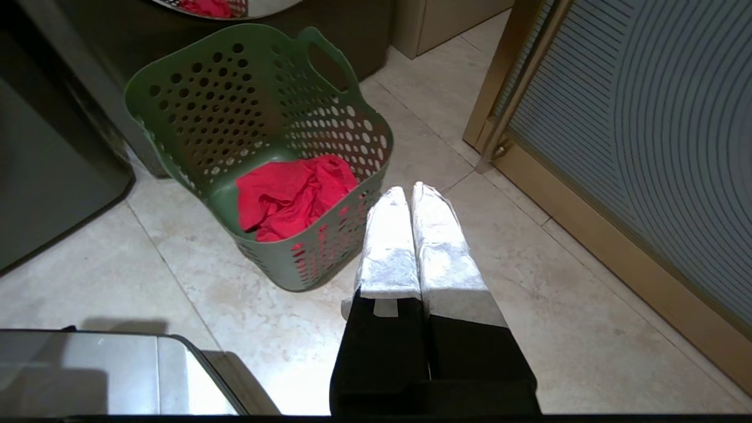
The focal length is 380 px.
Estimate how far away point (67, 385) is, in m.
0.403
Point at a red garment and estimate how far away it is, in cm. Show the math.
Location: (294, 194)
Endpoints: (238, 220), (349, 165)
Size in the image = √((349 − 238)² + (220 − 165)²) = 124 px
Physical size ≈ 24.8 cm
Distance from the camera = focal length × physical size / size in the image = 380 × 24.8 / 124 = 76.0 cm
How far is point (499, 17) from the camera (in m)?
1.179
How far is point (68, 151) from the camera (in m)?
0.628
